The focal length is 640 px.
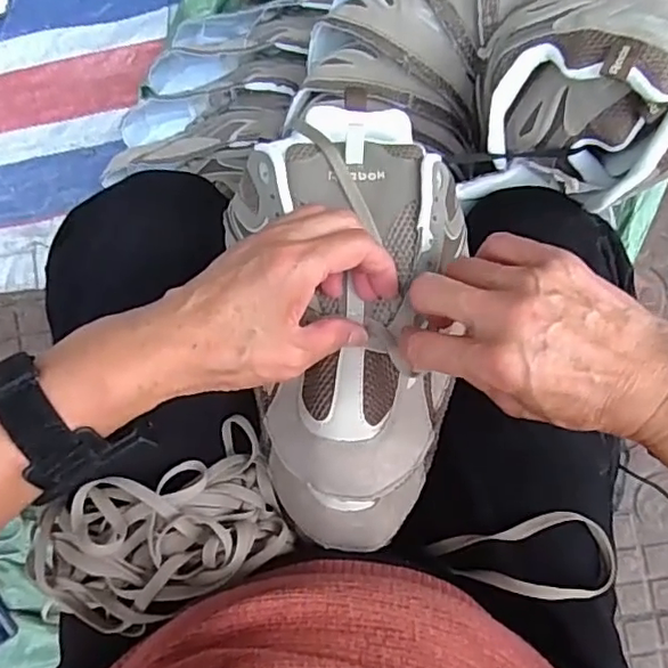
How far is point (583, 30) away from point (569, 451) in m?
0.259

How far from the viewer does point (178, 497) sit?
0.383 m

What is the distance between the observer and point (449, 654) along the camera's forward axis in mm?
297

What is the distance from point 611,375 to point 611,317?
0.093ft

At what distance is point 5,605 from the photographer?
76.9 centimetres

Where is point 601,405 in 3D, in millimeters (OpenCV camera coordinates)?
(124, 33, 296)

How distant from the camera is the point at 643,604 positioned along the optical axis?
29.73 inches

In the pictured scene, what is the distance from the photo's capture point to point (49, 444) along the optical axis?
0.925 ft

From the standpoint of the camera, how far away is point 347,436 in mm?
344

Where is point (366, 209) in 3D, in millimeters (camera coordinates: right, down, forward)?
(19, -72, 369)

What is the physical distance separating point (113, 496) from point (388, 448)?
17.4 cm

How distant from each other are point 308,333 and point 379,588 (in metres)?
0.138

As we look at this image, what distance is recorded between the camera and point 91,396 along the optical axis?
0.924 ft

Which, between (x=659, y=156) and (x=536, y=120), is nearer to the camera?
(x=659, y=156)

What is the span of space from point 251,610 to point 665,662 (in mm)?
664

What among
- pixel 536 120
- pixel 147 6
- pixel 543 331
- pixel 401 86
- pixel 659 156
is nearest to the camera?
pixel 543 331

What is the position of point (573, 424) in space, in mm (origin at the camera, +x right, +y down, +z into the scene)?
(117, 44, 310)

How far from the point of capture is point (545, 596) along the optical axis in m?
0.387

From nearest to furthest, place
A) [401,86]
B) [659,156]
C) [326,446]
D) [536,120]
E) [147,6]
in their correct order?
[326,446] → [659,156] → [536,120] → [401,86] → [147,6]

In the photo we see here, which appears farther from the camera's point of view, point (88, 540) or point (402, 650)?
point (88, 540)

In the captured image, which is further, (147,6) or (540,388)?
(147,6)

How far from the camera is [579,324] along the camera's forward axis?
296 millimetres

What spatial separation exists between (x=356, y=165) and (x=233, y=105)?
1.092 feet
